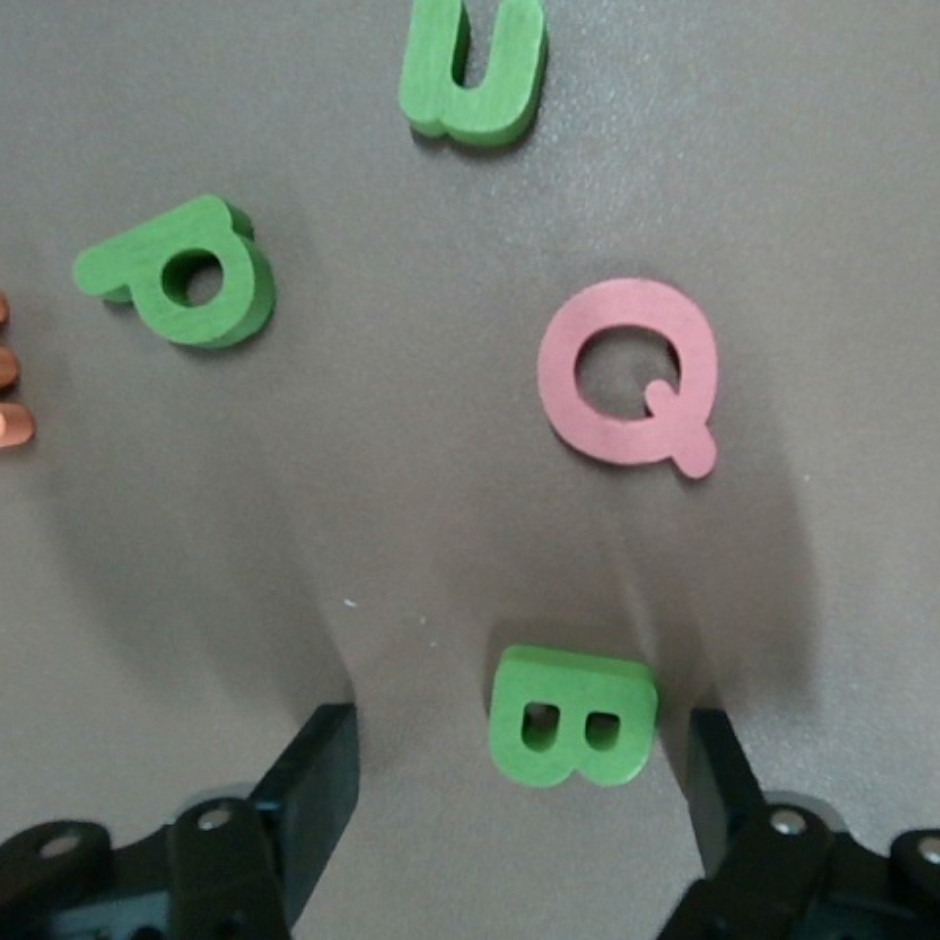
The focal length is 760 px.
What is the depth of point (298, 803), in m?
0.12
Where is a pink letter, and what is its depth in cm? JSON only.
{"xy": [672, 431], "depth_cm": 13.5}
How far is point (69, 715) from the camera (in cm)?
15.7
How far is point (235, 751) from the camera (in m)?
0.16
